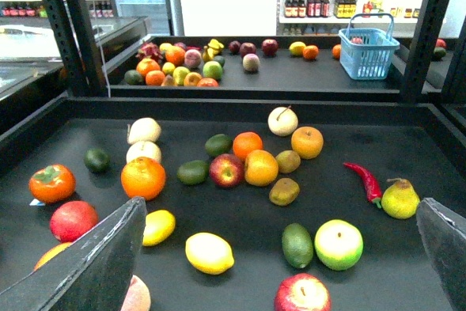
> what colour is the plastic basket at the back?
the basket is light blue.
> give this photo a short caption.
a gripper's view of colourful produce scattered across a black display.
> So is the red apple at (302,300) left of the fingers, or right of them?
right
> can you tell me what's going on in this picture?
lots of fruits and vegetables are spread out on a dark surface between two gripper fingers, with more produce and a basket on another dark surface behind and bottles on a shelf in the background.
